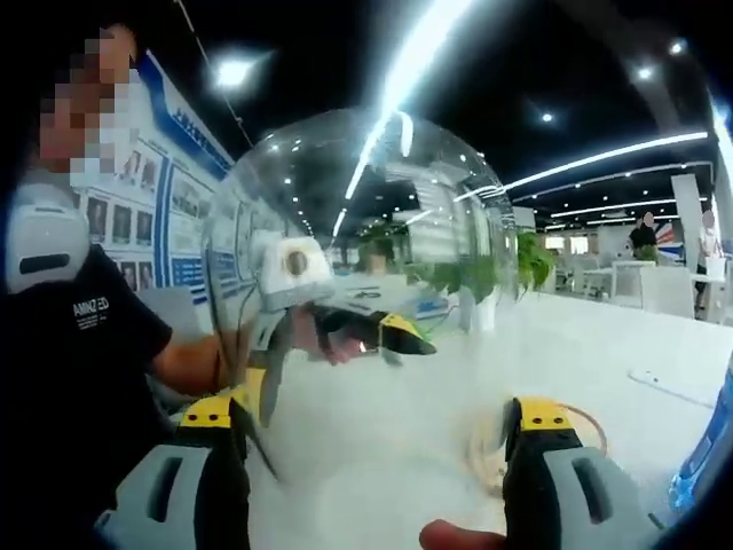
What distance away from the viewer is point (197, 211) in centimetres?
176.4

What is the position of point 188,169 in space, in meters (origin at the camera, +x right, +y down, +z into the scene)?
(-1.694, -1.009, 1.496)

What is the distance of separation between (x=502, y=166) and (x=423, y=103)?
1.958 meters

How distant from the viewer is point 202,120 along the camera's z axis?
5.043 ft

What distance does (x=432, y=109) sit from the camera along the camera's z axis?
229.6cm

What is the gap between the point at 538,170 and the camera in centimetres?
317.1

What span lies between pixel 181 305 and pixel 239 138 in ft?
8.342

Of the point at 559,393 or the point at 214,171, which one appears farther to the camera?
the point at 214,171

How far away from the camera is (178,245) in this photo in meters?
1.444

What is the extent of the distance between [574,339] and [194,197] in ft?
8.773

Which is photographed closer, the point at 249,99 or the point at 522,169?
the point at 249,99

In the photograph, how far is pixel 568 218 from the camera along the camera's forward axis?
4.316 metres

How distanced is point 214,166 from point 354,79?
176.6 centimetres

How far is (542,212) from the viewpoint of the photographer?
15.514 ft

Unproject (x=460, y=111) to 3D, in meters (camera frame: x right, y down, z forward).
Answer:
(1.011, -2.045, 2.260)

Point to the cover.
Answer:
[367,229]

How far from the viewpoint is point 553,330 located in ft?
1.716

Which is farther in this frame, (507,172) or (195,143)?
(507,172)

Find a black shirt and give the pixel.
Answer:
(80, 344)
